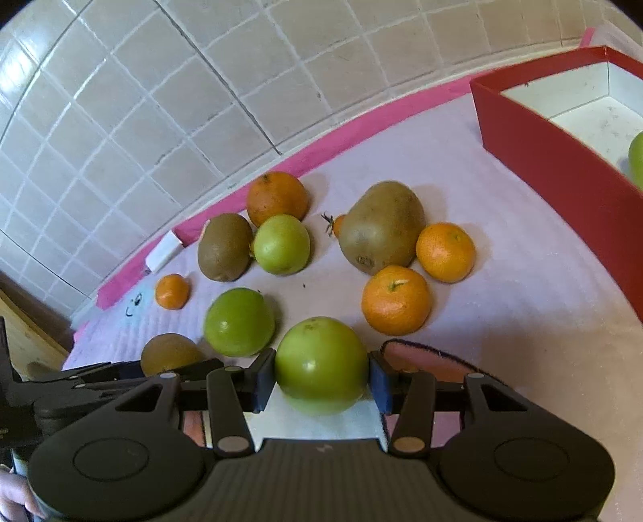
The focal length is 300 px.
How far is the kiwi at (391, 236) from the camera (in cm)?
19.4
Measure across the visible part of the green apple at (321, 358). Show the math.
Actual span ≈ 4.4 cm
Endpoints: (321, 316), (321, 413)
Span in pixels = 413 − 316 = 97 px
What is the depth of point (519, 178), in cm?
18.8
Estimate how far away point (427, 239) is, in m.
0.171
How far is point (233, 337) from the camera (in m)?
0.198
